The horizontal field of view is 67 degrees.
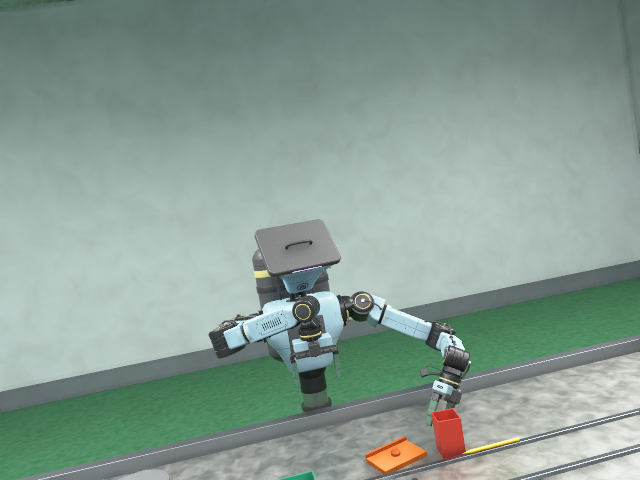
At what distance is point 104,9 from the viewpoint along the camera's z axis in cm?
518.7

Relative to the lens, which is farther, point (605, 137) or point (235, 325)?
point (605, 137)

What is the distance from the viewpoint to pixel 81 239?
5.225 metres

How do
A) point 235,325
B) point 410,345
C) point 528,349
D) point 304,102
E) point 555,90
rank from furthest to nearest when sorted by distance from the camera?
point 555,90
point 304,102
point 410,345
point 528,349
point 235,325

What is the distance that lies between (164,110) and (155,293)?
203.2 cm

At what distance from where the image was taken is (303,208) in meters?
5.604

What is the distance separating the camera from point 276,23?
17.995 feet

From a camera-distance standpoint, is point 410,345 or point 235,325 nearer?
point 235,325

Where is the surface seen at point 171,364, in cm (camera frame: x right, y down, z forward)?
(-166.7, 139.7, 540.1)

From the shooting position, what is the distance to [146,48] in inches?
207.43

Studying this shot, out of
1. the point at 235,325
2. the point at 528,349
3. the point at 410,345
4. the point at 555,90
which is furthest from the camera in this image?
the point at 555,90

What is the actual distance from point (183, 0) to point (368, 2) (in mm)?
2108

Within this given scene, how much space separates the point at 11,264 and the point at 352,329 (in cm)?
380.5

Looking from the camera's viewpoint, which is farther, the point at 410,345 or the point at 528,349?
the point at 410,345

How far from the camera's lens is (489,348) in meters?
4.577

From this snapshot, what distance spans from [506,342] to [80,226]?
458.4cm

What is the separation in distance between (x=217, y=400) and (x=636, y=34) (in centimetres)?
655.2

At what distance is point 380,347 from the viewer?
518.1 cm

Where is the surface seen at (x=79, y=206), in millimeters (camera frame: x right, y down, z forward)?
(-2604, -363, 5211)

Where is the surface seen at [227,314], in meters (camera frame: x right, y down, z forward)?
(-1.058, 0.852, 5.503)

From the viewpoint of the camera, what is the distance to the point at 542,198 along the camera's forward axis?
6.088 m

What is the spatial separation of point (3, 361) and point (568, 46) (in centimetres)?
757.4

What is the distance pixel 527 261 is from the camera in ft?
19.957
